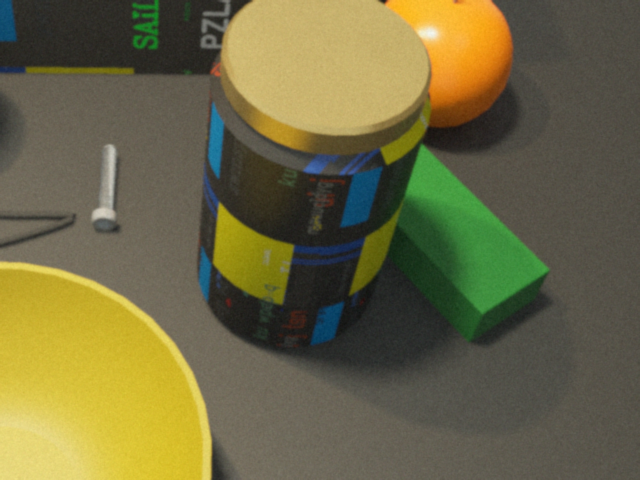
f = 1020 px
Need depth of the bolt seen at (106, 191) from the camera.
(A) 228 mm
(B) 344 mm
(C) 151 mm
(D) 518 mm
D

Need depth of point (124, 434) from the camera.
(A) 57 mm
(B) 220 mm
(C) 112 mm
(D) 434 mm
D

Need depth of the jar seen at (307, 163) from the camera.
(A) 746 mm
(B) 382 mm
B

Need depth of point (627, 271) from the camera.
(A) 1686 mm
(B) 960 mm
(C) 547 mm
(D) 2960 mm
C

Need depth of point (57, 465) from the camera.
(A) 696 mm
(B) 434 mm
B

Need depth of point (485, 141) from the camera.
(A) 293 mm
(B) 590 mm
B

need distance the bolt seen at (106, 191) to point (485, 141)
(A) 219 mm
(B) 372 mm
A

